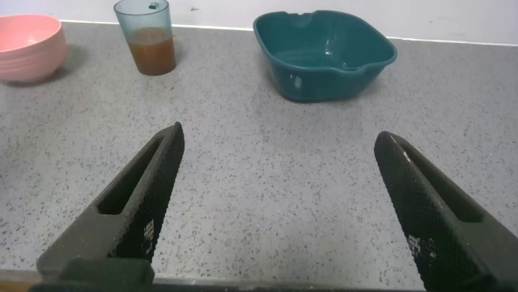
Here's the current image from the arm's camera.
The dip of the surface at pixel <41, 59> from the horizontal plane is 73 deg.
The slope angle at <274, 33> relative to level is 72 deg.
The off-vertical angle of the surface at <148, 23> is 4 deg.
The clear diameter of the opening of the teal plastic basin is 21 cm.
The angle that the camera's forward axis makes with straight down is 44 deg.
